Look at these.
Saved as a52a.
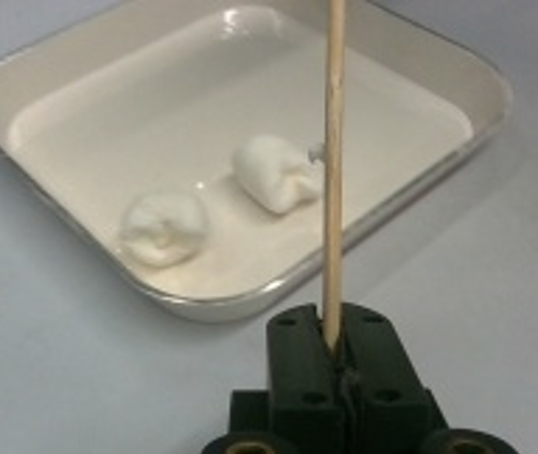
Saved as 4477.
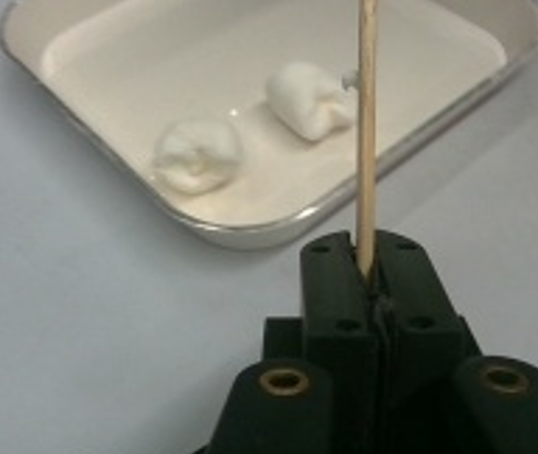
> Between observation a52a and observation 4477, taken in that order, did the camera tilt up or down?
down
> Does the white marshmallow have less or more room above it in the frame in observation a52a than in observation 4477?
more
